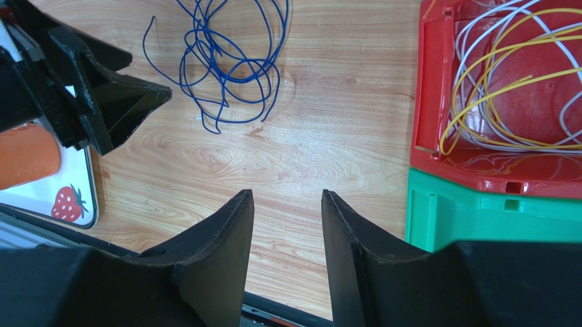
(1) From the fingertips, how far forward (along the gripper axis) is the red tray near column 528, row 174, in inches? Leave out the unit.
Solution: 0.8
(2) If the gripper were to line up with the adjoining green bin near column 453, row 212, would it shift left or right?
Solution: right
(3) If I wanted my jaws lined up with the red tray, how far would I slide sideways, in inches?
Solution: right by 5.6
(4) Distance the end effector must still advance to draw even with the adjoining green bin, in inches? Leave out the unit.
Solution: 1.8
